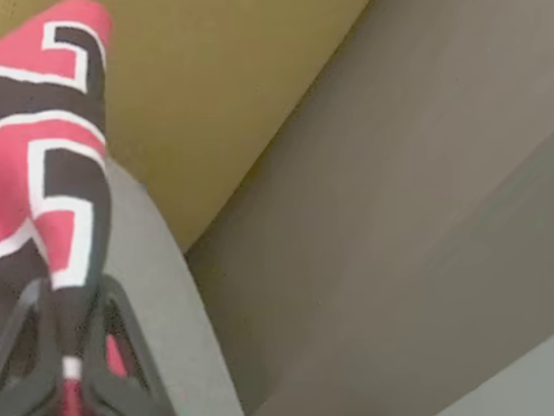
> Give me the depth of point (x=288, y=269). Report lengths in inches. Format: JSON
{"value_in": 24.7}
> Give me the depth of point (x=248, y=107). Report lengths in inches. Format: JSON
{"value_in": 22.2}
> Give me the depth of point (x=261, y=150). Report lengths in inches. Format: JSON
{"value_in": 24.0}
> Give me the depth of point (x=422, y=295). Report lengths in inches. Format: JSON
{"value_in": 21.7}
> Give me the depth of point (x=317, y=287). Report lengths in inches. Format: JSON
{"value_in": 23.5}
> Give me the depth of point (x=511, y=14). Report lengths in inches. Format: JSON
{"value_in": 18.7}
